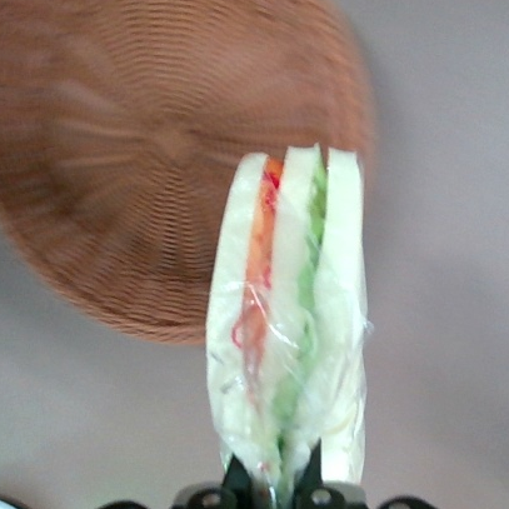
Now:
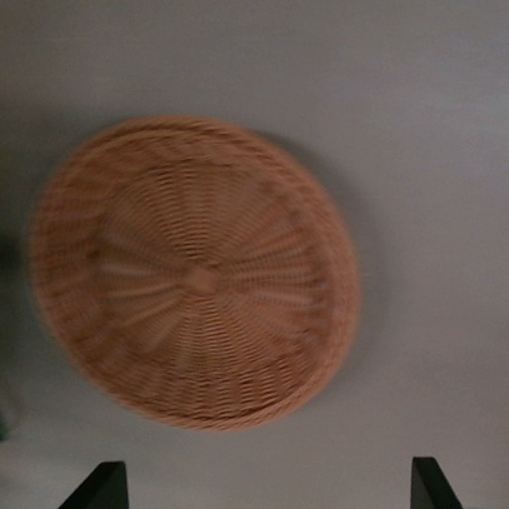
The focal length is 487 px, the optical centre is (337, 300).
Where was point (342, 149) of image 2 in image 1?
[398, 52]
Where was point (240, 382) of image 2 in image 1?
[170, 286]
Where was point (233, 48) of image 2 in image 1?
out of view
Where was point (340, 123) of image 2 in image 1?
[409, 19]
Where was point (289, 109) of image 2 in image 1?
out of view
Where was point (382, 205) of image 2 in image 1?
[416, 141]
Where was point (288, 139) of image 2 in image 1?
[340, 14]
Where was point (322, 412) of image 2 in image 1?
hidden
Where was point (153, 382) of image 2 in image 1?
[67, 243]
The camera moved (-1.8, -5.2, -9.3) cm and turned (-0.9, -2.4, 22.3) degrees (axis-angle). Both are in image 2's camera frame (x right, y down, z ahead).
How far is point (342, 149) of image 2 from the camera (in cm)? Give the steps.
Match in image 1: (398, 52)
Lens distortion: small
Corrected for the turn = (398, 52) rotated by (0.9, 2.4, -22.3) degrees = (317, 33)
Parallax in y = 33 - 149 = -116 px
Pixels from centre = 33 - 300 = -267 px
Depth = (focal length * move down - pixels from centre * move ahead) / parallax = (487 * (-5.2) - (-267) * (-9.3)) / (-116) = (-2532.4 - 2483.1) / (-116) = -5015.5 / (-116) = 43.2 cm
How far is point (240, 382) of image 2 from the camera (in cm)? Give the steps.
Match in image 1: (170, 286)
Lens distortion: small
Corrected for the turn = (170, 286) rotated by (0.9, 2.4, -22.3) degrees = (198, 338)
Parallax in y = 338 - 382 = -44 px
Pixels from centre = 338 - 300 = 38 px
Depth = (focal length * move down - pixels from centre * move ahead) / parallax = (487 * (-5.2) - 38 * (-9.3)) / (-44) = (-2532.4 - (-353.4)) / (-44) = -2179 / (-44) = 49.5 cm
